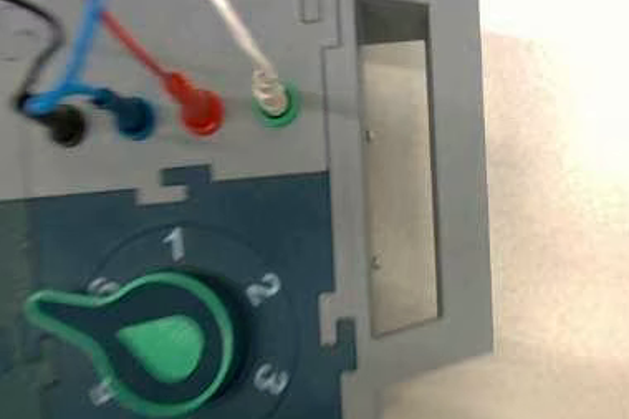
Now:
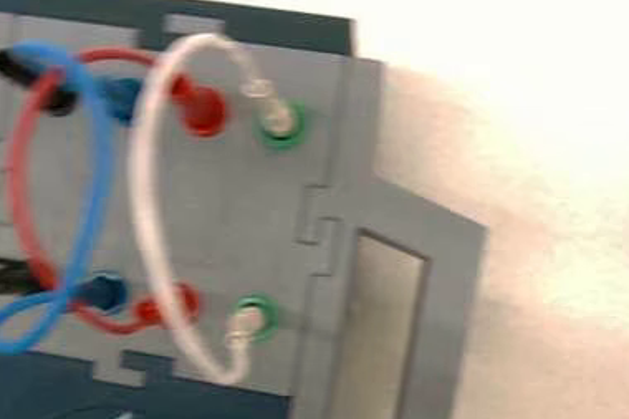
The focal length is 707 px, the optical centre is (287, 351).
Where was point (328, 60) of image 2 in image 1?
out of view
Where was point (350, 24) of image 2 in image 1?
out of view
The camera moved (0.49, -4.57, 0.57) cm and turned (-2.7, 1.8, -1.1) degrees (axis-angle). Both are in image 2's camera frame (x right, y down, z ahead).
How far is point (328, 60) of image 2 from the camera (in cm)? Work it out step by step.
In image 1: out of view, so can't triangulate
Estimated depth ≈ 19.8 cm
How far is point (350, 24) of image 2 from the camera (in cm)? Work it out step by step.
In image 1: out of view, so can't triangulate
Estimated depth ≈ 19.7 cm
